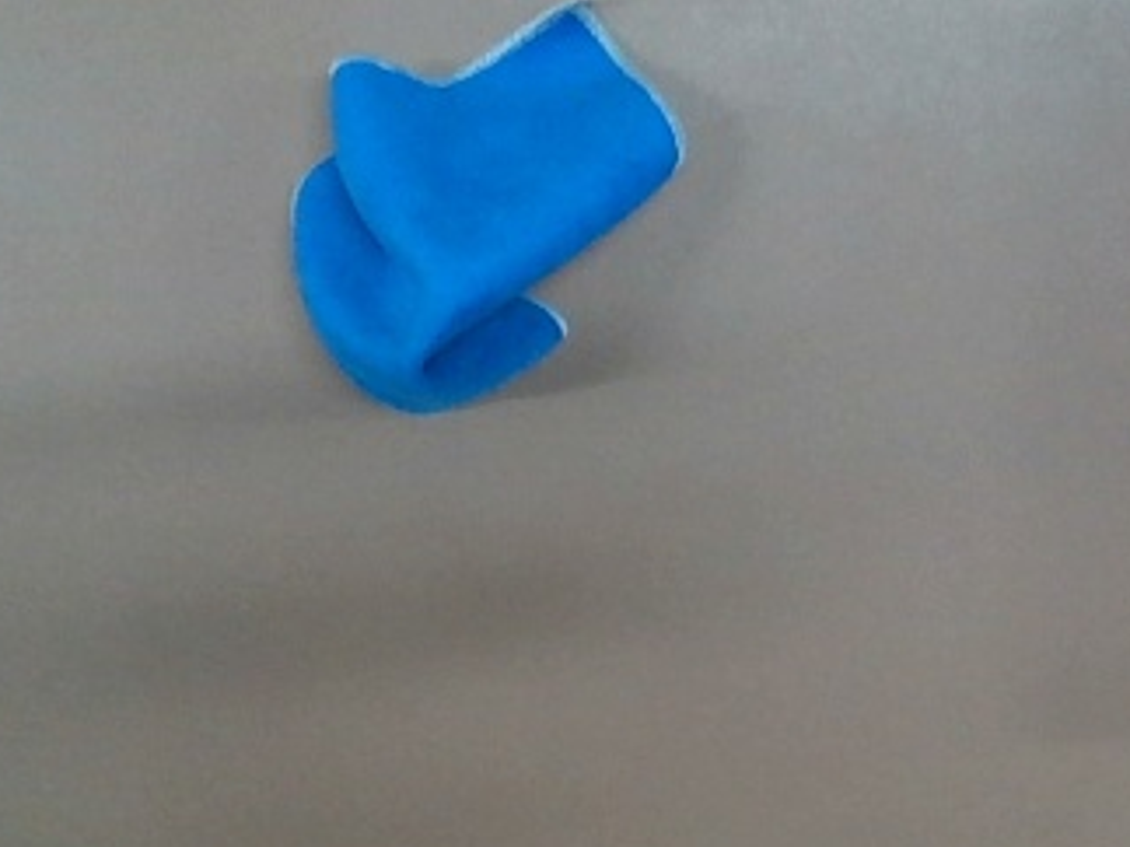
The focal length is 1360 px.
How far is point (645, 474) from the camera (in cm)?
62.0
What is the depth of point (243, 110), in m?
0.588
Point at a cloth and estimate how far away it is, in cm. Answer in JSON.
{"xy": [460, 243], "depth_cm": 52.1}
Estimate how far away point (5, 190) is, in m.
0.595
